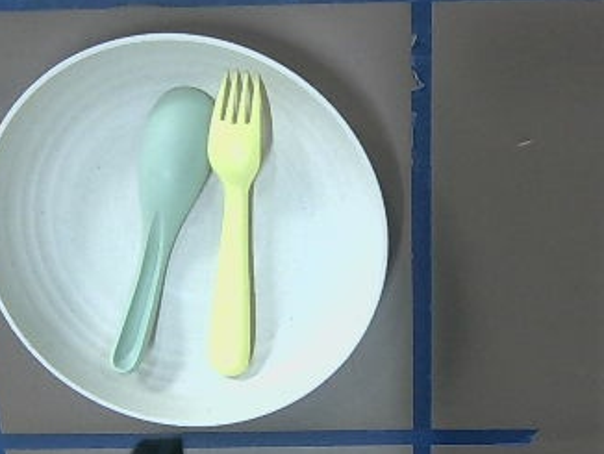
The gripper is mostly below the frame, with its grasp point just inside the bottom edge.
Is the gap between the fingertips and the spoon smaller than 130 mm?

no

